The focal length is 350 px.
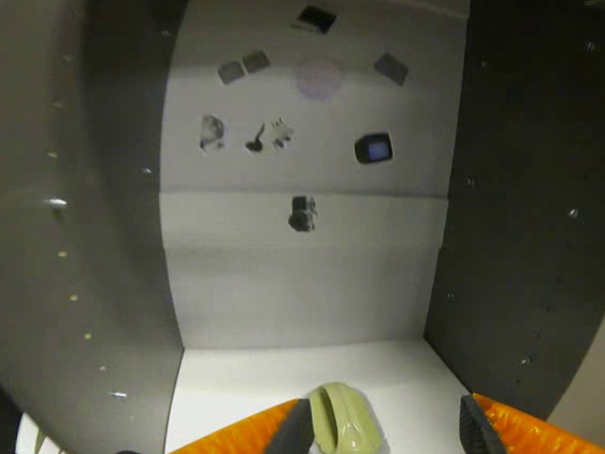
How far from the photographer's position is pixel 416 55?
1.199 feet

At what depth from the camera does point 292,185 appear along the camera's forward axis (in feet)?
1.30

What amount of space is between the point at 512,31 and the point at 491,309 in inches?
13.51

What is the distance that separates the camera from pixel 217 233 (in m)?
0.40

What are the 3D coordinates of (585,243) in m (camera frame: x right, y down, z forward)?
(0.198, 0.012, 0.183)

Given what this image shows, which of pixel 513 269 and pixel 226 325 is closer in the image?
pixel 513 269

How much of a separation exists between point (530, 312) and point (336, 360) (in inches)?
10.50

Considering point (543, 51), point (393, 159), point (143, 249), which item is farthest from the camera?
point (393, 159)

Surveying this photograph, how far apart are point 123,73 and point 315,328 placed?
0.41 metres

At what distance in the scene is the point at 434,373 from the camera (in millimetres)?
379

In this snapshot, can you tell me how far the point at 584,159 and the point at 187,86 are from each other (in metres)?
0.40

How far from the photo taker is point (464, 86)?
368mm

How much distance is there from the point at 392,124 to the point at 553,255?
0.26 m

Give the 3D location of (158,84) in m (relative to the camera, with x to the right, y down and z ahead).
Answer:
(-0.165, -0.171, 0.322)

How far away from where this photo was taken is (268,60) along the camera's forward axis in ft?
1.17

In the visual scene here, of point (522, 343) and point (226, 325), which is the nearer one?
point (522, 343)

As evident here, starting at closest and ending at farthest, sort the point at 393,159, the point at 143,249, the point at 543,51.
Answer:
the point at 543,51, the point at 143,249, the point at 393,159

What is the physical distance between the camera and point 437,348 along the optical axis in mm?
422

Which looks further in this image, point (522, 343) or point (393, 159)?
point (393, 159)

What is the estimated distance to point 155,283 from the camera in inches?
14.02

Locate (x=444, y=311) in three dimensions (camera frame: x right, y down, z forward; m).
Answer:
(0.184, 0.128, 0.413)

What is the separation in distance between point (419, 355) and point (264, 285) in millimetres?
237

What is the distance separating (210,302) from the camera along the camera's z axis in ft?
1.38
